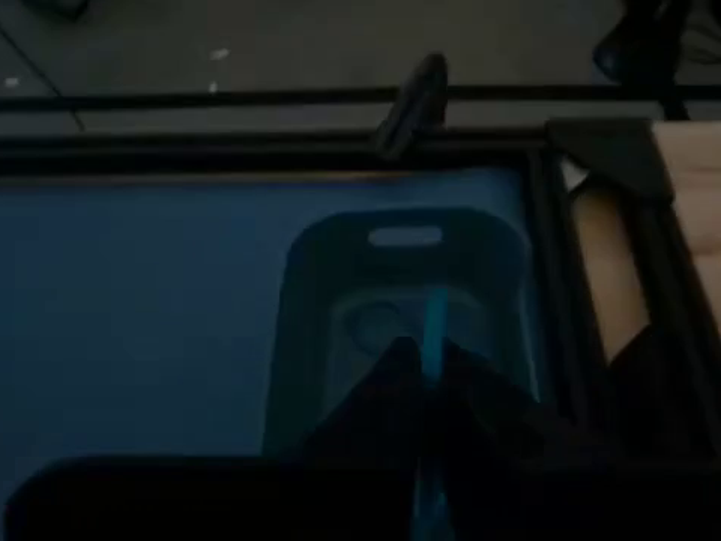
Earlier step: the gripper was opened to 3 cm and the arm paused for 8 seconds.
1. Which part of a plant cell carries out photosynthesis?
The chloroplast
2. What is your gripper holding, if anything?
A thin, light-blue strip-like object
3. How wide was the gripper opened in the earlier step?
It was opened to 3 cm.
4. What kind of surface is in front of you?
It's a flat blue surface with a dark frame around its edge.
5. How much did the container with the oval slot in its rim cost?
I can't tell its price from a photo.
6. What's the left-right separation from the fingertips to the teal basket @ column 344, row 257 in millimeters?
left by 28
